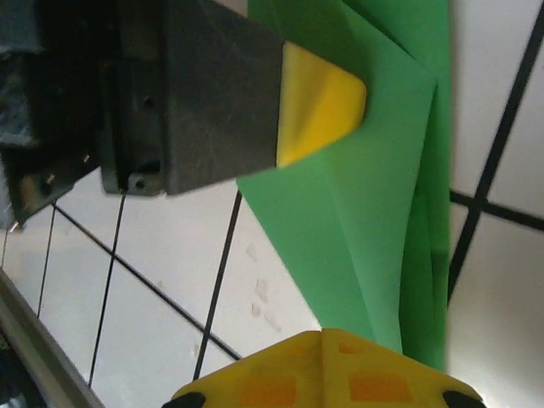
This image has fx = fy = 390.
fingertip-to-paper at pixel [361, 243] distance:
5 cm
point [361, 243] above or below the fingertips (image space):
above
